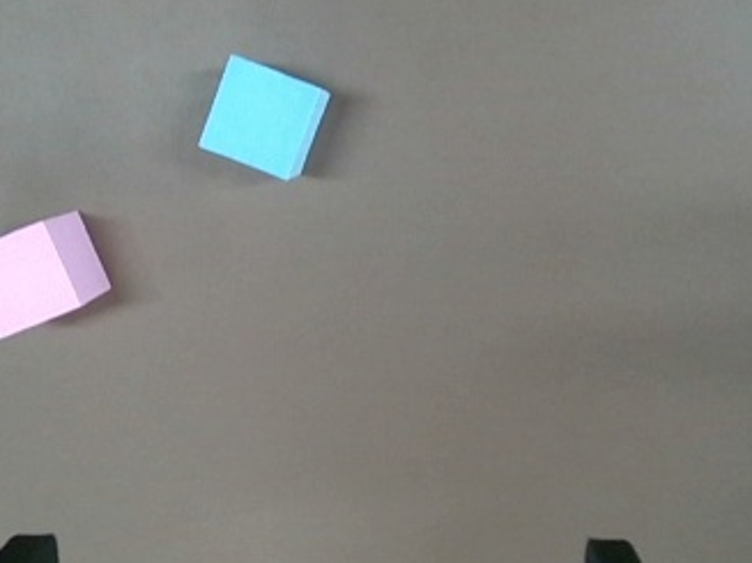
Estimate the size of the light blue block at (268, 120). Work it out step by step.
Real size: about 6.4 cm
Edges: (215, 100), (314, 137)
Apparent size = sqrt((314 - 215)^2 + (137 - 100)^2) = 106 px
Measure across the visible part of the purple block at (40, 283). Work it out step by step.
Real size: about 5.9 cm
Edges: (18, 231), (55, 318)
Apparent size = sqrt((55 - 18)^2 + (318 - 231)^2) = 95 px
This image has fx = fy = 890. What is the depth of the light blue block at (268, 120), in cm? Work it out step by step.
Depth = focal length * real size / apparent size = 890 * 6.4 / 106 = 53.7 cm
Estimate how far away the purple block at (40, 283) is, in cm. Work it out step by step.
Depth = focal length * real size / apparent size = 890 * 5.9 / 95 = 55.3 cm
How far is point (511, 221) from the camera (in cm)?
60.6
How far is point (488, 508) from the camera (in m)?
0.64
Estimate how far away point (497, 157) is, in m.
0.60
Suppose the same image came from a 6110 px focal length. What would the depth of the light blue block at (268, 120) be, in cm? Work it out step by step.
Depth = focal length * real size / apparent size = 6110 * 6.4 / 106 = 368.9 cm
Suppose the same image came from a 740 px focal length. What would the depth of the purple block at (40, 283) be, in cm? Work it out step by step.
Depth = focal length * real size / apparent size = 740 * 5.9 / 95 = 46.0 cm
